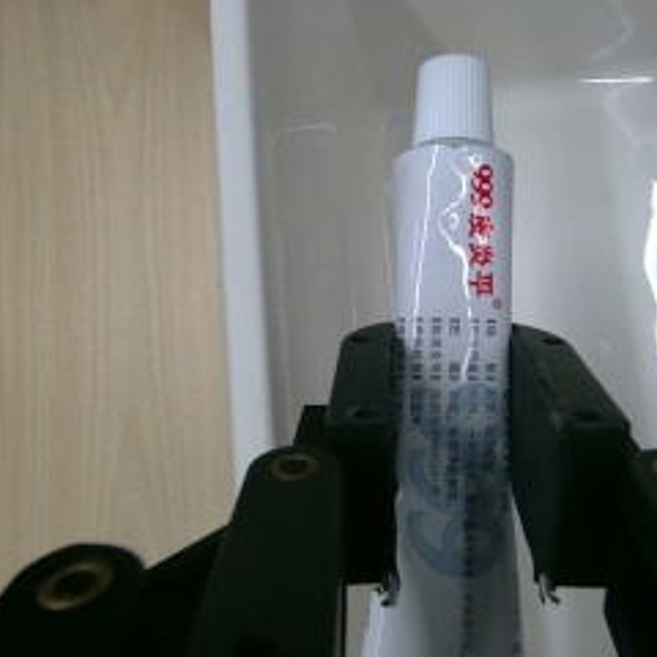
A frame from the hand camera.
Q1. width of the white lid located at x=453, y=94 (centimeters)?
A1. 1.4 cm.

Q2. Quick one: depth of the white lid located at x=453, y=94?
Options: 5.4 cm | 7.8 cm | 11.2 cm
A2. 11.2 cm

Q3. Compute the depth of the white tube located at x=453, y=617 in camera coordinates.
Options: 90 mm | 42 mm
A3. 90 mm

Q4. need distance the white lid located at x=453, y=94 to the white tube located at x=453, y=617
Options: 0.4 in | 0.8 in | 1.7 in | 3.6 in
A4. 3.6 in

